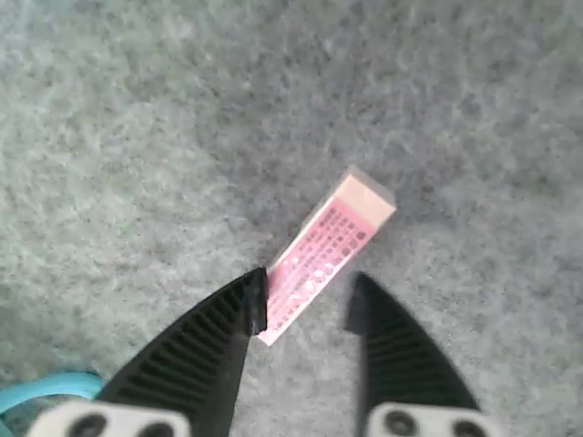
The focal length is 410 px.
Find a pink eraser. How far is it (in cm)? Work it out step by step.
Pixel: (332, 240)
Opposite edges: (293, 240), (335, 274)
Size in the image = sqrt((335 - 293)**2 + (274 - 240)**2) = 54 px
Real size ~ 1.8 cm
Depth = focal length * real size / size in the image = 410 * 1.8 / 54 = 13.7 cm
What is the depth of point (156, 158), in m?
0.12
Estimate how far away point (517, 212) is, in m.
0.12
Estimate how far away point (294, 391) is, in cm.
15.3
